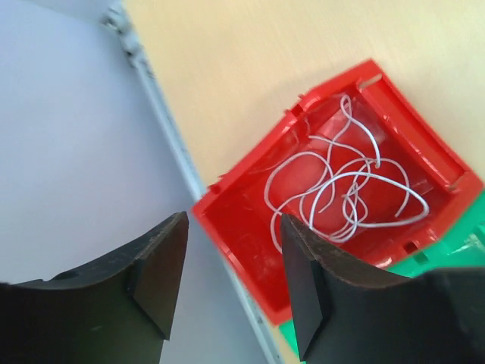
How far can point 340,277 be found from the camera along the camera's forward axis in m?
0.069

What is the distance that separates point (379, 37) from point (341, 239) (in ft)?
0.550

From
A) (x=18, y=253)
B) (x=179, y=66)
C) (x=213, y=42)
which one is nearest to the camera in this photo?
(x=18, y=253)

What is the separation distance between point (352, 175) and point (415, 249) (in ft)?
0.302

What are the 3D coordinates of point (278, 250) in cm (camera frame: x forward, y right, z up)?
(28.8, 3.2, -6.2)

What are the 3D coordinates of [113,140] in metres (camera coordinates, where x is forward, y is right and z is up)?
(0.321, -0.143, 0.050)

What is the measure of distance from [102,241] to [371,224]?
0.234 m

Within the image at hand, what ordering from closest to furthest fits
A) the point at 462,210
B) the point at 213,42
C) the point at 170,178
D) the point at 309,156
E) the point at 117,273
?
1. the point at 117,273
2. the point at 462,210
3. the point at 309,156
4. the point at 213,42
5. the point at 170,178

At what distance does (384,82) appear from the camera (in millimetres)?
211

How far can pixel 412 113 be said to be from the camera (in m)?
0.206

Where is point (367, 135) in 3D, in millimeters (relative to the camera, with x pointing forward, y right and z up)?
(247, 103, 43)

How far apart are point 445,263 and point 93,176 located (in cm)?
29.4

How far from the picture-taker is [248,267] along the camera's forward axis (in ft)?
0.802

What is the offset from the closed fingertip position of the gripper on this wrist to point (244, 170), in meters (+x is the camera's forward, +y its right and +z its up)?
(0.073, 0.006, 0.028)

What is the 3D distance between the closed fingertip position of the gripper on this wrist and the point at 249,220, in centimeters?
14.1

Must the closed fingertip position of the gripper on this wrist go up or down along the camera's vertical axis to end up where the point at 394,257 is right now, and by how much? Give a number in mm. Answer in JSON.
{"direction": "down", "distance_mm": 28}

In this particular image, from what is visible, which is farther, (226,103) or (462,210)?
(226,103)

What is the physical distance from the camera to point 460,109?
0.219m

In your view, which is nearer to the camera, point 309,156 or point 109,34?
point 309,156

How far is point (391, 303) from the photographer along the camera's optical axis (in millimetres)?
45

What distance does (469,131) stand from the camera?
0.219m

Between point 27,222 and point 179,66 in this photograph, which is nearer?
point 27,222

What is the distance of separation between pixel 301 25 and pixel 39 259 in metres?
0.286

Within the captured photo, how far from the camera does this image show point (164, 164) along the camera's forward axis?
1.200 ft

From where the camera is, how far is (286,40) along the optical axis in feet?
0.866

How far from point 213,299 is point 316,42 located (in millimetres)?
289

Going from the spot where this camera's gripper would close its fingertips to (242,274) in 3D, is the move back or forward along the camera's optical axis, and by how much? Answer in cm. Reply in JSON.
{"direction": "forward", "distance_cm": 9.0}
